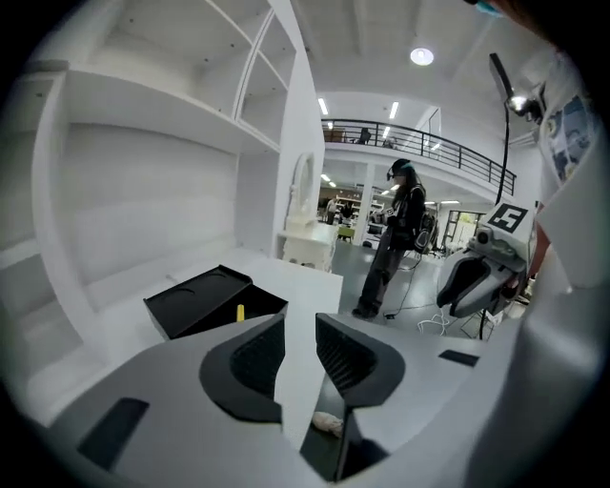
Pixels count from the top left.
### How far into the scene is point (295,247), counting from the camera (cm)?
Close to 126.8 centimeters.

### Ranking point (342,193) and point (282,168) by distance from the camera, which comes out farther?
Point (342,193), I'd say.

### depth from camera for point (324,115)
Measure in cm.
It's roughly 371.6 centimeters from the lens.

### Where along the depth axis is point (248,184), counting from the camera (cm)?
Maybe 64.9 centimeters.

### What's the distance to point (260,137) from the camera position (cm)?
Depth: 42.8 centimeters.

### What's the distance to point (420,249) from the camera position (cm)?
It's about 111.6 centimeters away.

